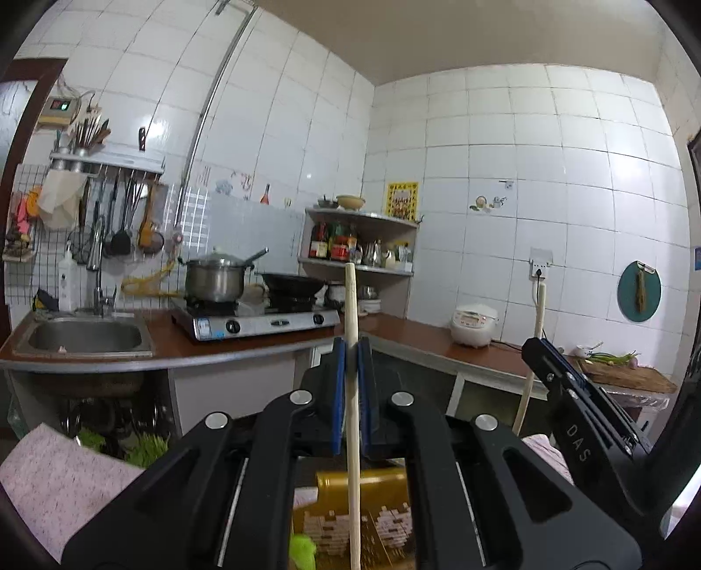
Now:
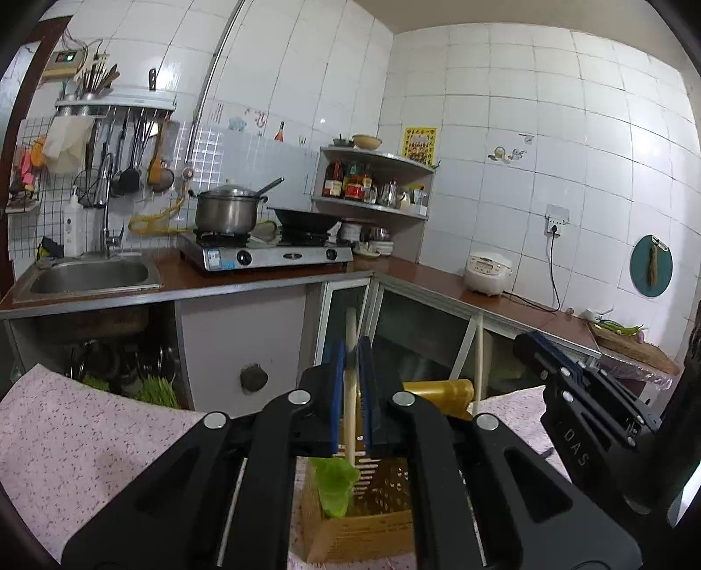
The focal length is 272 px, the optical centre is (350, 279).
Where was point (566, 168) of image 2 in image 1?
[547, 210]
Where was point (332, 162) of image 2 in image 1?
[318, 223]
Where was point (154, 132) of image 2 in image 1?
[144, 194]
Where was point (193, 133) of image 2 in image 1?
[181, 195]
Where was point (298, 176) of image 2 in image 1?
[284, 238]
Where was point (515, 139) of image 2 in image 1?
[496, 186]
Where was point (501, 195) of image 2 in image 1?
[484, 245]
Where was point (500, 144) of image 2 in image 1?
[481, 193]
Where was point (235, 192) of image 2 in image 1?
[222, 262]
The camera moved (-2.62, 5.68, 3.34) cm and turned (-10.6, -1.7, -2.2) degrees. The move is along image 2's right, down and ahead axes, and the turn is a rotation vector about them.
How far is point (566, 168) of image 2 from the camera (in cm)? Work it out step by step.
Match in image 1: (547, 210)
Lens distortion: too large to triangulate
Estimated depth: about 107.9 cm
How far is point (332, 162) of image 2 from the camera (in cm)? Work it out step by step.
Match in image 1: (318, 223)
Lens distortion: too large to triangulate
Estimated depth: about 160.0 cm
